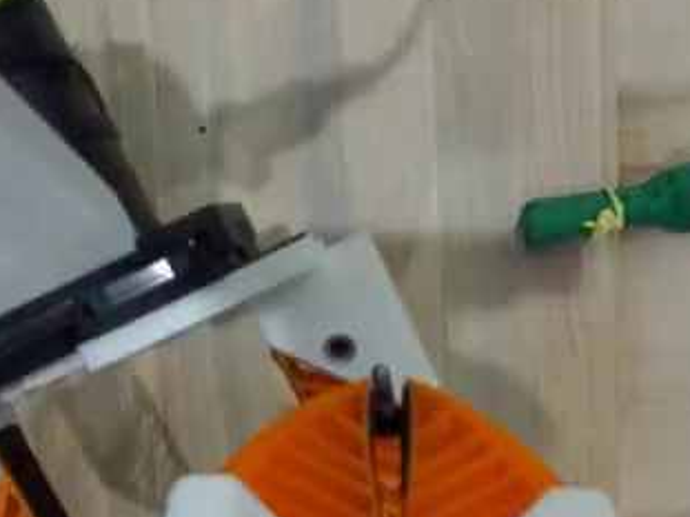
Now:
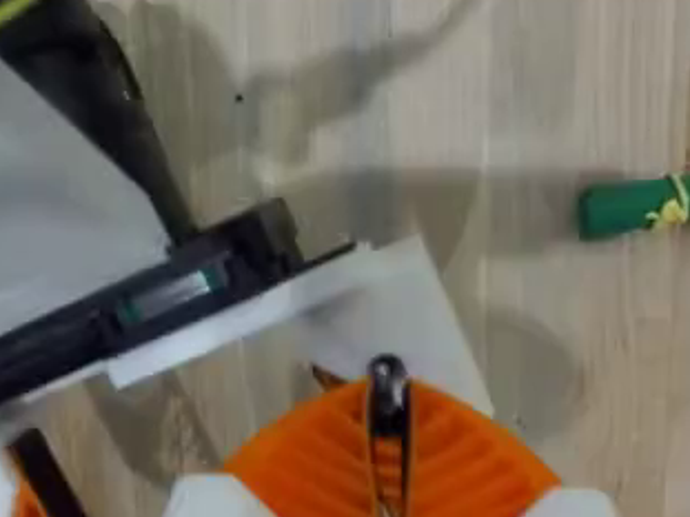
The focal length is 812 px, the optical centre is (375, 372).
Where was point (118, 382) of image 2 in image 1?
[94, 364]
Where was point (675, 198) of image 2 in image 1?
[610, 207]
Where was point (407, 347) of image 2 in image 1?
[355, 327]
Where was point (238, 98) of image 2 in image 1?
[201, 129]
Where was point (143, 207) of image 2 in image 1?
[111, 202]
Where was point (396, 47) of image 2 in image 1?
[347, 77]
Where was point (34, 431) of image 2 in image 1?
[14, 427]
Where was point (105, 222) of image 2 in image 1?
[76, 212]
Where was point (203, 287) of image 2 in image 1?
[168, 274]
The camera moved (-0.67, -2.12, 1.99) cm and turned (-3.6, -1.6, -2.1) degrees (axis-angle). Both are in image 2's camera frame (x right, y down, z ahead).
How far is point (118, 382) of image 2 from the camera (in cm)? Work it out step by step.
Match in image 1: (94, 364)
Lens distortion: small
Corrected for the turn = (94, 364) rotated by (3.6, 1.6, 2.1) degrees = (120, 303)
Shift in y = 303 - 382 = -79 px
Pixels from centre = 303 - 372 = -69 px
Depth = (focal length · move down - pixels from centre · move ahead) / shift = (812 · (-2.12) - (-69) · 1.99) / (-79) = (-1721.44 - (-137.31)) / (-79) = -1584.13 / (-79) = 20.1 cm
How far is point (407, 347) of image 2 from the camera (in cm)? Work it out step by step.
Match in image 1: (355, 327)
Lens distortion: small
Corrected for the turn = (355, 327) rotated by (3.6, 1.6, 2.1) degrees = (380, 275)
Shift in y = 275 - 347 = -72 px
Pixels from centre = 275 - 372 = -97 px
Depth = (focal length · move down - pixels from centre · move ahead) / shift = (812 · (-2.12) - (-97) · 1.99) / (-72) = (-1721.44 - (-193.03)) / (-72) = -1528.41 / (-72) = 21.2 cm
